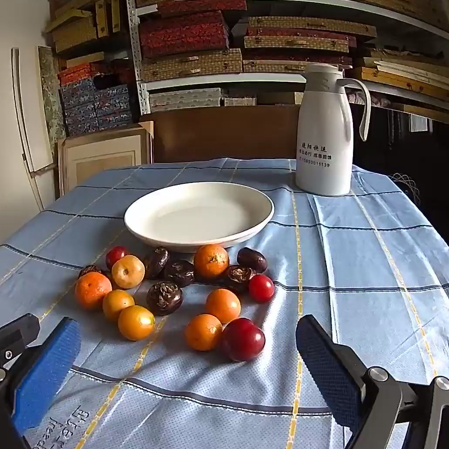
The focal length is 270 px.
Q1. In a horizontally flipped copy of this image, which side of the white thermos jug would the dark red apple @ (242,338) be on, right or left?
A1. Right.

Q2. From the camera's viewpoint, would 'go left of the dark red apple' be a good hint for finding the white thermos jug?
A2. No.

Q3. In a depth visualization where nearer surfaces are drawn brighter, which would appear darker, the white thermos jug or the dark red apple?
A3. The white thermos jug.

Q4. After mirroring the image left-to-right, which would appear higher, the dark red apple or the white thermos jug?
A4. The white thermos jug.

